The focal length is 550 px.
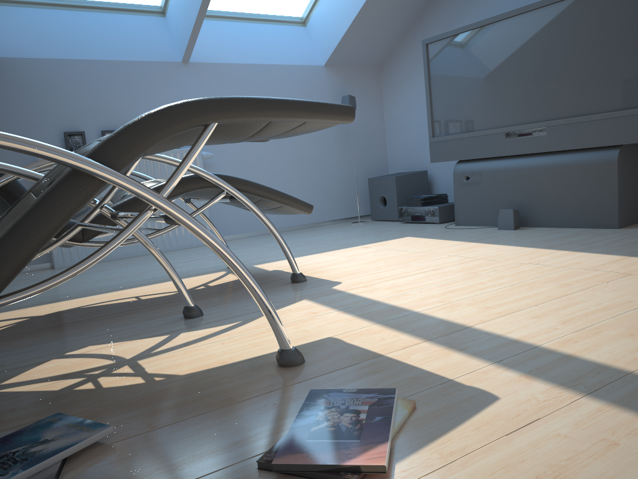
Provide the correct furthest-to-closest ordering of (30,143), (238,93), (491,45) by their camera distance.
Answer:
(238,93), (491,45), (30,143)

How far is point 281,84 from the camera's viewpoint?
4992mm

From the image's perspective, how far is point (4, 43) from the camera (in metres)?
3.88

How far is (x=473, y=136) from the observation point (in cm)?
405

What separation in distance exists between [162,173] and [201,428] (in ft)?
11.4

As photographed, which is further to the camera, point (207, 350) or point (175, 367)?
point (207, 350)

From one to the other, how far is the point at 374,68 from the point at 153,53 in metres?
2.21

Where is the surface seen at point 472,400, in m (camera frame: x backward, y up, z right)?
(-1.14, -0.33, 0.32)

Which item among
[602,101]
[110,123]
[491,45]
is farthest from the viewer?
[110,123]

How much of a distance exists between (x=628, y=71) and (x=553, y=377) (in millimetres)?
2638

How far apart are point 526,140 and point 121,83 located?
3018 mm

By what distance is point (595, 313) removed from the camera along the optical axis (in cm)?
167

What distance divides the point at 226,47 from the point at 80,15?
3.84 feet

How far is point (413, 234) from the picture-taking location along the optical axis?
13.1ft

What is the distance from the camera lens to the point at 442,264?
2.69 m

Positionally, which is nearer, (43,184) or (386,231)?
(43,184)

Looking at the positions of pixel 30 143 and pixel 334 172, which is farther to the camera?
pixel 334 172

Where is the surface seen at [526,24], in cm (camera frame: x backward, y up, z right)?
(-361, 140, 136)

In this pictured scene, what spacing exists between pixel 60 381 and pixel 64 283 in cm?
192

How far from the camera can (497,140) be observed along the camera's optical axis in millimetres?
3895

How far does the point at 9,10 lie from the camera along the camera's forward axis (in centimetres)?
403

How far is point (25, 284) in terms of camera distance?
3.39 meters

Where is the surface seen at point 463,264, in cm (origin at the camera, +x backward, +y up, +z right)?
(-266, -12, 69)
